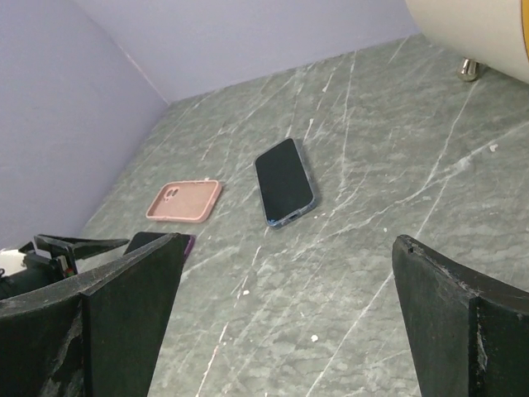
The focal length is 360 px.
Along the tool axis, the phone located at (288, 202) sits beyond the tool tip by 21 centimetres.
